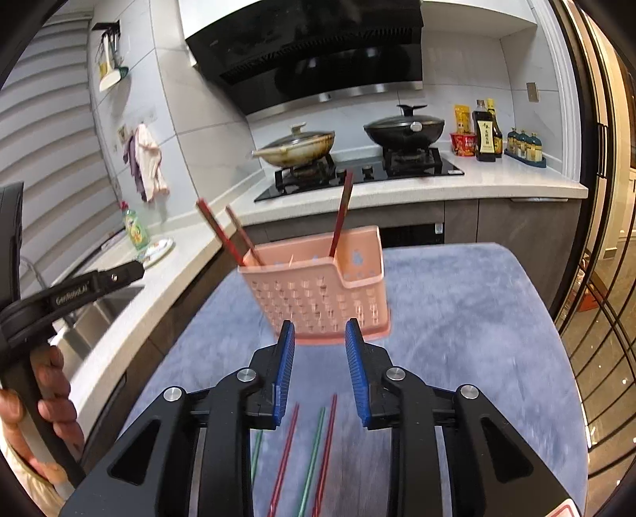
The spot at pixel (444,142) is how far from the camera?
About 101.0 cm.

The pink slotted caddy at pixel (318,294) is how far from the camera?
About 30.7 cm.

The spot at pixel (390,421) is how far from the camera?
About 6.5 cm.

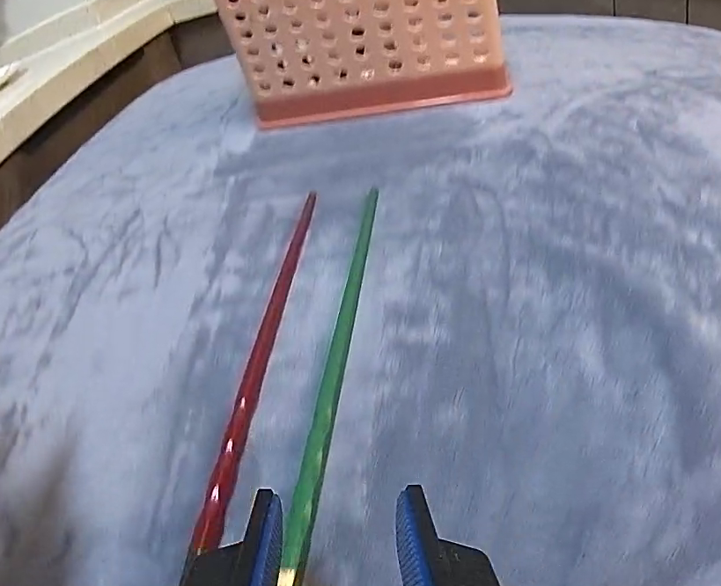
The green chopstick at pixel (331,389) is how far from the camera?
About 19.4 cm.

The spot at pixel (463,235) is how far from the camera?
About 24.5 cm.

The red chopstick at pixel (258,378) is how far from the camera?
About 20.5 cm.

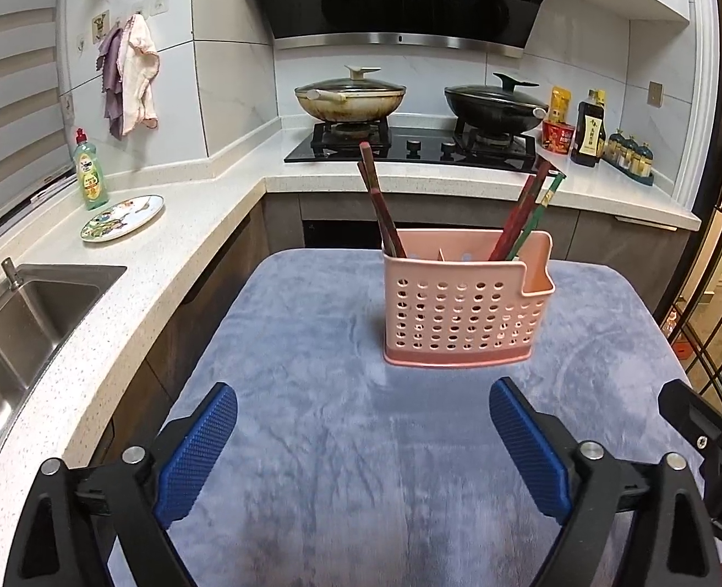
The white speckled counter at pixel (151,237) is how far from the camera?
About 52.3 cm.

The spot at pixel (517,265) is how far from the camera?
About 29.2 cm.

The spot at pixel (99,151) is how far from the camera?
About 69.1 cm.

